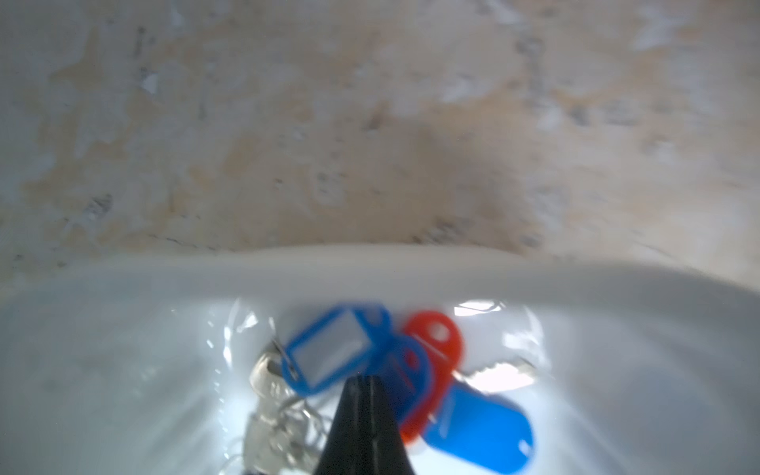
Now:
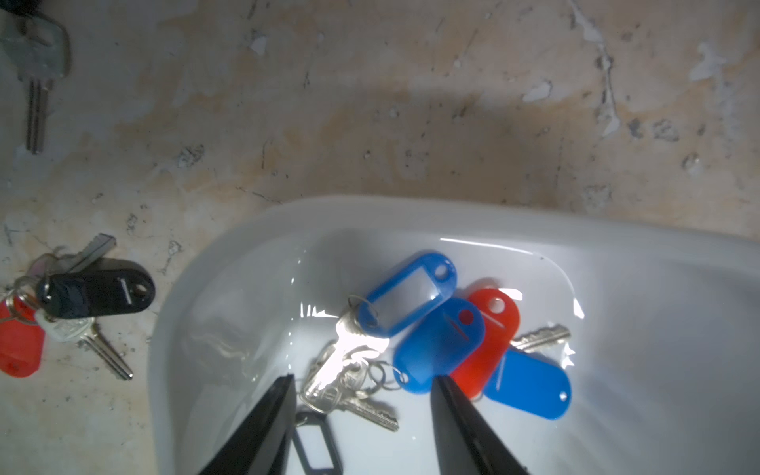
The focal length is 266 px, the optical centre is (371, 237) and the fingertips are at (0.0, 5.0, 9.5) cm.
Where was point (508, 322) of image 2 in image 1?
[451, 350]
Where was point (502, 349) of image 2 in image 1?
[446, 385]
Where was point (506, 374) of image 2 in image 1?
[453, 419]
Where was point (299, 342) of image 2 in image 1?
[233, 398]
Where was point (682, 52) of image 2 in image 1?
[621, 20]
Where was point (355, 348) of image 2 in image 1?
[290, 400]
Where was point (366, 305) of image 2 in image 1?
[286, 358]
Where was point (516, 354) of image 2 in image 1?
[465, 394]
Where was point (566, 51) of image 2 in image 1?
[481, 39]
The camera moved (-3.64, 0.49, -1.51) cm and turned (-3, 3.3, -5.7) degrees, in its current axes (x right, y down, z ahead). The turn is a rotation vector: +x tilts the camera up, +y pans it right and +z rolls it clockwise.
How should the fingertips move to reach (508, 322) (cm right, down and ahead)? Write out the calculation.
Match in image 1: (451, 350)
Lens distortion: small
With the camera's turn undone = (451, 350) rotated by (3, -3.3, 5.7) degrees = (423, 339)
Shift in x = 423 - 508 = -85 px
Pixels from centre = 423 - 371 = 52 px
Depth = (focal length * move right - pixels from centre * move ahead) / shift = (266 * (-3.64) - 52 * (-1.51)) / (-85) = (-968.24 - (-78.52)) / (-85) = -889.72 / (-85) = 10.5 cm
Right of the camera ~ 5.4 cm
Down from the camera ~ 3.1 cm
Offset = (right, down, depth) - fingertips = (5.4, 3.1, 10.5) - (0.0, 5.0, 9.5) = (5.4, -1.9, 1.0) cm
Between the fingers? no
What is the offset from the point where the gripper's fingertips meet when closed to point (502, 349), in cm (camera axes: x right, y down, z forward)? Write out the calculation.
Match in image 1: (446, 385)
Lens distortion: small
With the camera's turn undone = (446, 385) rotated by (3, -3.3, 5.7) degrees = (414, 371)
Shift in x = 414 - 502 = -88 px
Pixels from centre = 414 - 371 = 43 px
Depth = (focal length * move right - pixels from centre * move ahead) / shift = (266 * (-3.64) - 43 * (-1.51)) / (-88) = (-968.24 - (-64.93)) / (-88) = -903.31 / (-88) = 10.3 cm
Right of the camera ~ 5.1 cm
Down from the camera ~ 4.1 cm
Offset = (right, down, depth) - fingertips = (5.1, 4.1, 10.3) - (0.0, 5.0, 9.5) = (5.1, -0.9, 0.8) cm
Between the fingers? no
